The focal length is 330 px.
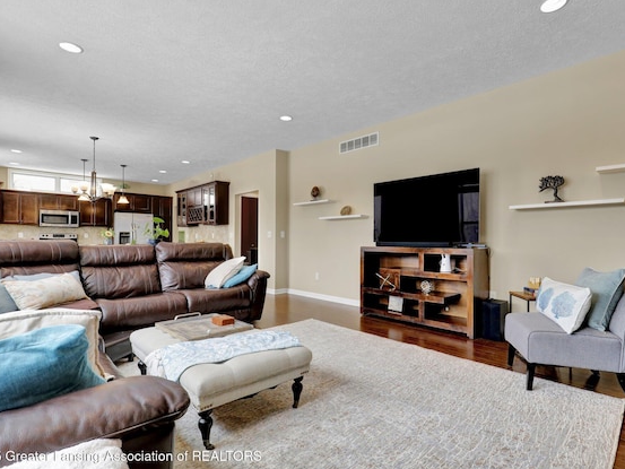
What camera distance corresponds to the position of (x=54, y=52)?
3.15m

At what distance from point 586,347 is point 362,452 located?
1.63 metres

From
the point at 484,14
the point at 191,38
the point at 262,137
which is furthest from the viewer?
the point at 262,137

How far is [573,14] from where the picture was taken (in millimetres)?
2403

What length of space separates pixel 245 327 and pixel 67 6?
266 cm

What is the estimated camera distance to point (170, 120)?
16.0 ft

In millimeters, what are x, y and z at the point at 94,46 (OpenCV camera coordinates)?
(-1887, -1631, 3021)

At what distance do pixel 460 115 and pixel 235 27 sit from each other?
8.98 feet

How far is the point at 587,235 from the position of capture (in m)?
3.02

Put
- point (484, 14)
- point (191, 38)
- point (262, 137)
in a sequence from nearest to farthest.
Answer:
point (484, 14) < point (191, 38) < point (262, 137)

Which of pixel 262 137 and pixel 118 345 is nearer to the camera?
pixel 118 345

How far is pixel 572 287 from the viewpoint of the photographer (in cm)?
229

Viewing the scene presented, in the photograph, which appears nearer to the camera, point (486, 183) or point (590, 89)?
point (590, 89)

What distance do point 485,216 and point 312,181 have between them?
10.1 feet

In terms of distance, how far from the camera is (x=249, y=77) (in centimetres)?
355

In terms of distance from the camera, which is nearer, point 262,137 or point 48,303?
point 48,303

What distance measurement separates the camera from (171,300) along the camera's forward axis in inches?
131

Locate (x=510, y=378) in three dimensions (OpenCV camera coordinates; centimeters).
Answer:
(147, 107, 238)

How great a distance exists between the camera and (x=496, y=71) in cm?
328

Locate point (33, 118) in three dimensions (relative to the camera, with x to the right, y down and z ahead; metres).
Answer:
(-3.86, -1.61, 4.86)

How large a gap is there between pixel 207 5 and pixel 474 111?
3.02m

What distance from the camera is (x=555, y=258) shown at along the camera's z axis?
3.21 m

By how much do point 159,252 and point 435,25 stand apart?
3.60 metres
